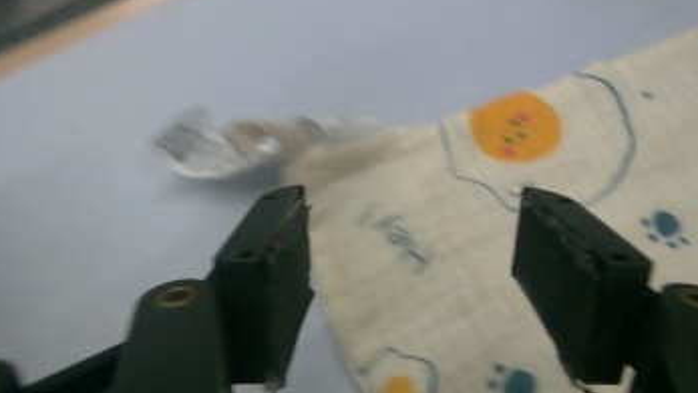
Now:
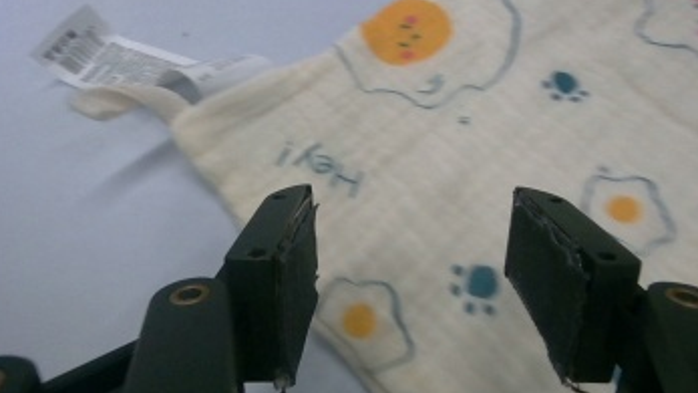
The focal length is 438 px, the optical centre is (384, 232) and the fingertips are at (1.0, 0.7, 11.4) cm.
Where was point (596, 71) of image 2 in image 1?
out of view
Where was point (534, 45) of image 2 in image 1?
[642, 177]
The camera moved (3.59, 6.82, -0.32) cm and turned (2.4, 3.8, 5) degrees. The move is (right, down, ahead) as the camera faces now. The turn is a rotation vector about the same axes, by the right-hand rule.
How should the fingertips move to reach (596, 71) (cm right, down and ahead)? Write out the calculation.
In image 1: out of view, so can't triangulate
Depth by eye ≈ 16.7 cm
Right of the camera = (x − centre x) × depth / focal length = (596 − 384) × 16.7 / 438 = 8.1 cm
Down from the camera = (y − centre y) × depth / focal length = (71 − 232) × 16.7 / 438 = -6.1 cm
Offset = (right, down, depth) − fingertips = (8.1, -6.1, 16.7) − (1.0, 0.7, 11.4) = (7.1, -6.8, 5.3) cm
Would closing now pinch that exact spot? no
